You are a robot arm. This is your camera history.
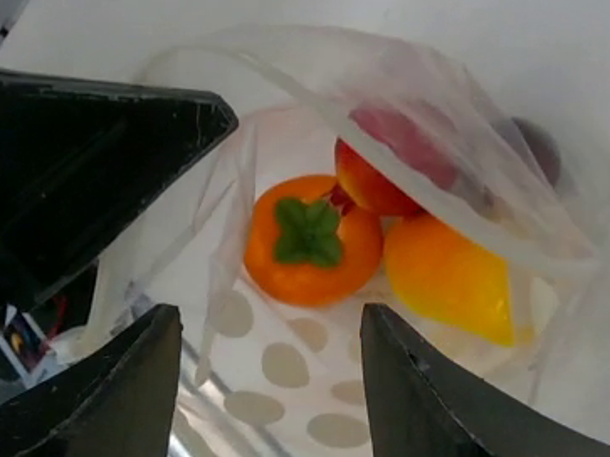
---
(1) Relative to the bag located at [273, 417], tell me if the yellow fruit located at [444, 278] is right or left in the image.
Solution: Right
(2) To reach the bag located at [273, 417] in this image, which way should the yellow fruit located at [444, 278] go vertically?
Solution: Down
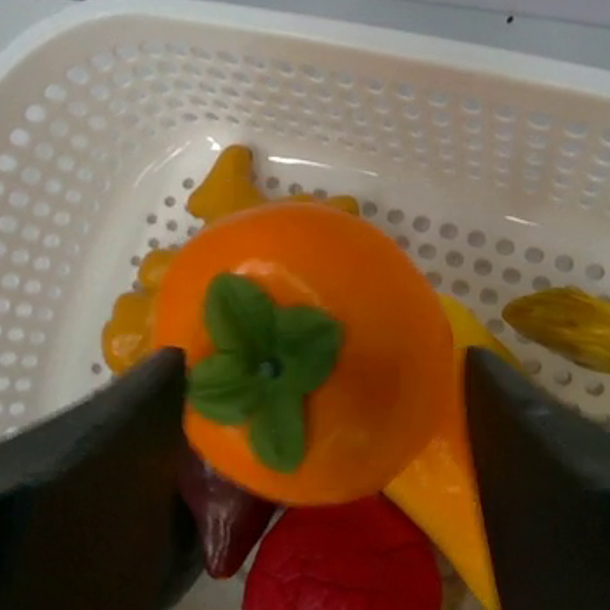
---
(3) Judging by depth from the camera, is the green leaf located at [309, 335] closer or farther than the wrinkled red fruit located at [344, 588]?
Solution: Closer
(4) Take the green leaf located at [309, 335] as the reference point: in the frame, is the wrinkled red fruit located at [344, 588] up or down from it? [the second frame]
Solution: Down
